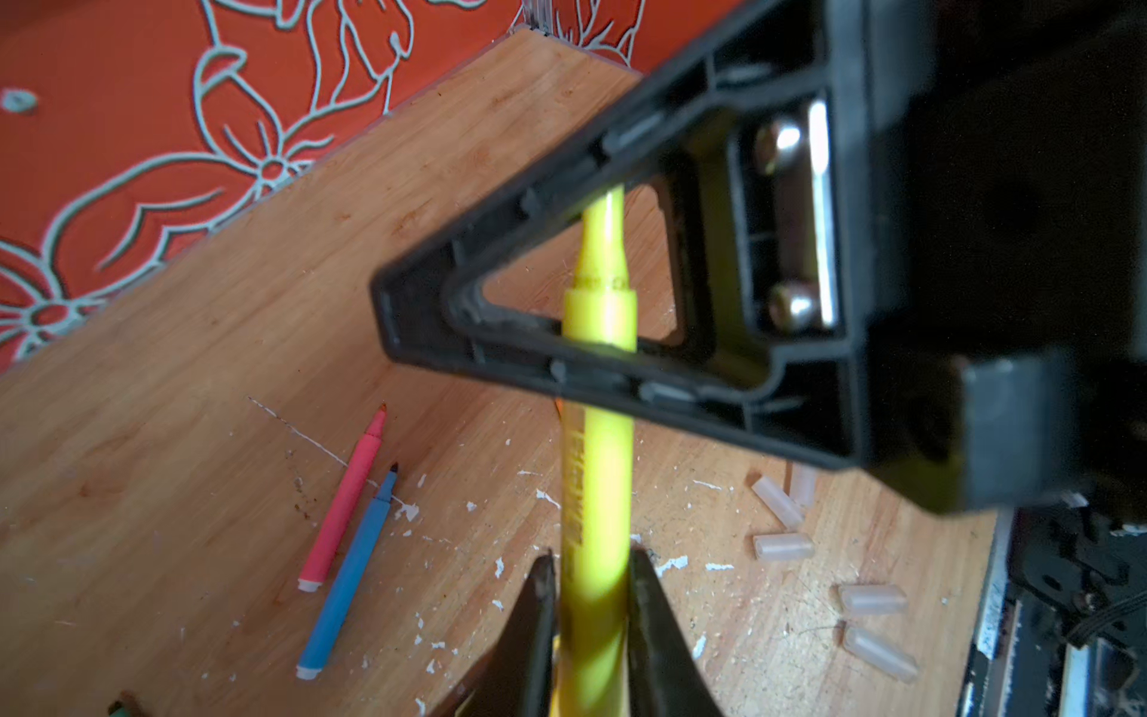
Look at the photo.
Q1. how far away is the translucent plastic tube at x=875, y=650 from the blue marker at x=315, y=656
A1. Approximately 34.1 centimetres

